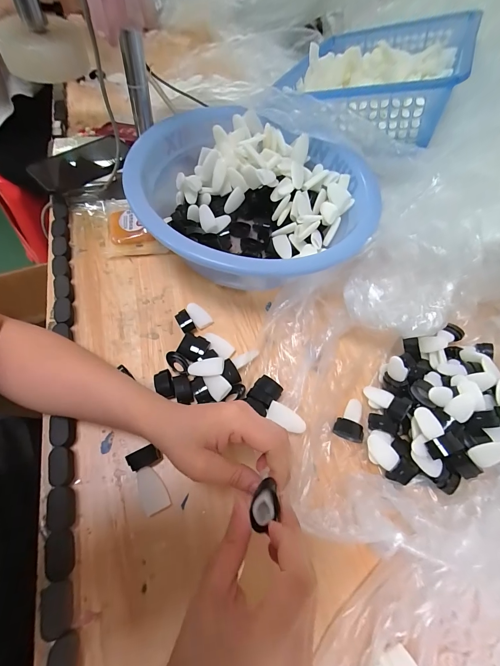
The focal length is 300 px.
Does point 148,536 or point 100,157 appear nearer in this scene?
point 148,536

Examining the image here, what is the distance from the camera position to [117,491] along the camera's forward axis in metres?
0.302

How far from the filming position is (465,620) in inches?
10.92

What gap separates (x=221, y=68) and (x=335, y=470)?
84.6cm

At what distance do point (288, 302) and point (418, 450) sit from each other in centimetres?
21.4

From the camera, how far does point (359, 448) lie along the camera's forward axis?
348mm

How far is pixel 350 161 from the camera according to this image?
0.472 m

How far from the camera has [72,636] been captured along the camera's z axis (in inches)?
9.80

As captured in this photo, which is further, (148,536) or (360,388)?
(360,388)

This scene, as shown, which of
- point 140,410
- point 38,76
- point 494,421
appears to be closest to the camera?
point 140,410

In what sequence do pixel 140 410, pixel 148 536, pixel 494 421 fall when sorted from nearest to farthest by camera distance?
pixel 140 410, pixel 148 536, pixel 494 421

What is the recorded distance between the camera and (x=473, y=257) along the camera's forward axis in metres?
0.355

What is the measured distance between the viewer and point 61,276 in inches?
15.78

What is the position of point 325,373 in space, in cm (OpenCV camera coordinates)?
(9.8, 5.3, 39.2)

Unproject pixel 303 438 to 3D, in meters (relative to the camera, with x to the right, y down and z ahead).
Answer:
(0.061, 0.121, 0.342)

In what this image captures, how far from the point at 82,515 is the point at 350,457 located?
28.7 centimetres

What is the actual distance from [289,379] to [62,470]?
0.264 meters

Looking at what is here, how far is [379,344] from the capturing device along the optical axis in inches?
16.50

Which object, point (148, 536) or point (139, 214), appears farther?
point (139, 214)

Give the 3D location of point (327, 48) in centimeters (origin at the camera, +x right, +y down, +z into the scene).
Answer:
(18.6, -68.8, 72.4)

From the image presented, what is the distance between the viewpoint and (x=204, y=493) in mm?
308

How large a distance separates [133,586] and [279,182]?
54.9 cm

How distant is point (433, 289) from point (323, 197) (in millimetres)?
236
